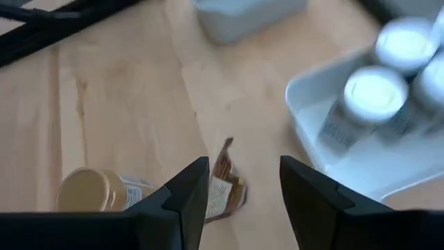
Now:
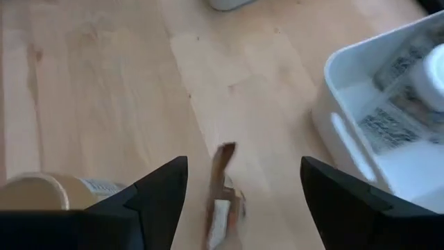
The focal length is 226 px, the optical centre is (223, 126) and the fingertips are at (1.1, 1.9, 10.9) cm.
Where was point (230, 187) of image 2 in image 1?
[236, 176]
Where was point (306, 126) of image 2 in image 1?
[286, 134]
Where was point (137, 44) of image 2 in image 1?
[156, 74]
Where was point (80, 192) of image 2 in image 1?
[116, 183]
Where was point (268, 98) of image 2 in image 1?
[257, 112]
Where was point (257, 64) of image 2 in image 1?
[248, 86]
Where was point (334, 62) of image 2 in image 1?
[291, 87]
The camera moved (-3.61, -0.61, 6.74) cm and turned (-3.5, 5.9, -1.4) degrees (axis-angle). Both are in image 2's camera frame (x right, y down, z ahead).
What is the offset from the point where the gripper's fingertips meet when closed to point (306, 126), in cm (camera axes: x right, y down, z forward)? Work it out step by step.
Match in image 1: (286, 134)
Lens distortion: small
With the camera's turn undone = (286, 134) rotated by (3.5, -5.9, 1.4) degrees = (261, 121)
Disparity in x = 261 - 306 = -45 px
Pixels from centre = 261 - 223 = 38 px
Depth = (focal length * move right - pixels from centre * move ahead) / disparity = (226 * (-3.61) - 38 * 6.74) / (-45) = (-815.86 - 256.12) / (-45) = -1071.98 / (-45) = 23.8 cm
Right of the camera ~ 8.9 cm
Down from the camera ~ 0.0 cm
From the fingertips = (right, down, depth) - fingertips = (8.9, 0.0, 23.8) - (1.1, 1.9, 10.9) = (7.8, -1.9, 12.9) cm
Between the fingers? no
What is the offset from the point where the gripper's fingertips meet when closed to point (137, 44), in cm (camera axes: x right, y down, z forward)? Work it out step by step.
Match in image 1: (156, 74)
Lens distortion: small
With the camera's turn undone = (156, 74) rotated by (3.5, -5.9, 1.4) degrees = (130, 55)
Disparity in y = 55 - 44 = 11 px
Pixels from centre = 55 - 126 = -71 px
Depth = (focal length * move down - pixels from centre * move ahead) / disparity = (226 * (-0.61) - (-71) * 6.74) / 11 = (-137.86 - (-478.54)) / 11 = 340.68 / 11 = 31.0 cm
Right of the camera = (x - centre x) * depth / focal length = (137 - 223) * 31.0 / 226 = -11.8 cm
Down from the camera = (y - centre y) * depth / focal length = (44 - 126) * 31.0 / 226 = -11.2 cm
From the fingertips = (right, down, depth) - fingertips = (-11.8, -11.2, 31.0) - (1.1, 1.9, 10.9) = (-12.9, -13.1, 20.1) cm
Between the fingers? no
